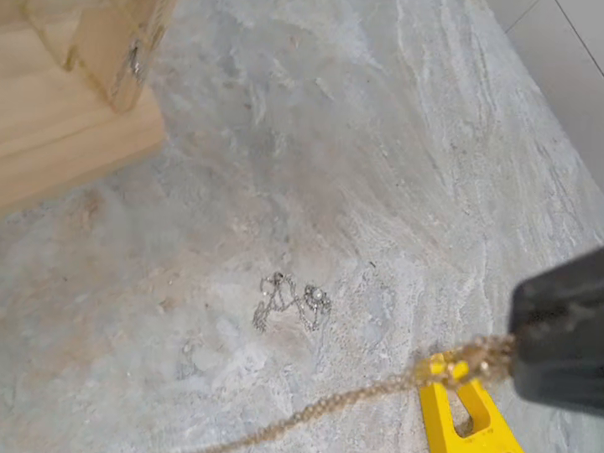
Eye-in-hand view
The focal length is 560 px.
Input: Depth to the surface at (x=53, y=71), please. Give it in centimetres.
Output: 29.5 cm
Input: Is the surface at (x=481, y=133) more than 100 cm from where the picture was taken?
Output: no
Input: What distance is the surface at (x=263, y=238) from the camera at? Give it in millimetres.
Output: 337 mm
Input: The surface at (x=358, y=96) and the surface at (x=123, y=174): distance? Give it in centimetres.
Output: 21.1 cm
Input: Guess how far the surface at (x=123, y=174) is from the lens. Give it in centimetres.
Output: 30.7 cm
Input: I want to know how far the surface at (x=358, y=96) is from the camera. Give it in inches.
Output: 17.7 in
